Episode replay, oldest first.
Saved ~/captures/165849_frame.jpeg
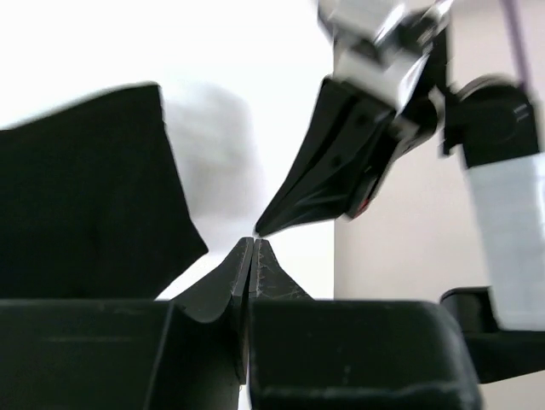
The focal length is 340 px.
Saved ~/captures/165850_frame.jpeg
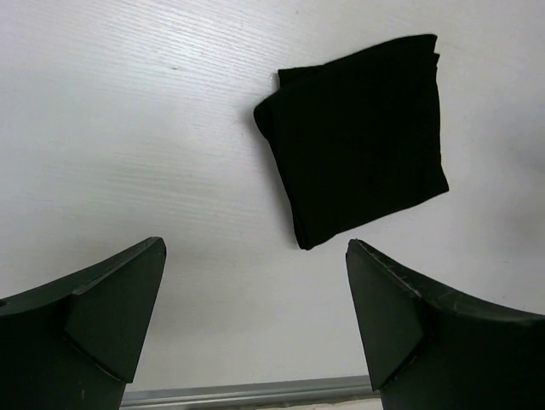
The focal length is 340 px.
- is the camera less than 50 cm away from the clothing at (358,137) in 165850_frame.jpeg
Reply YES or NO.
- YES
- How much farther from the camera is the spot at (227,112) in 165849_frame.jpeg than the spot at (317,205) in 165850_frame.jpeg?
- 10 cm
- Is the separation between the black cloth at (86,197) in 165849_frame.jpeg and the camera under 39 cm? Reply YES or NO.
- YES
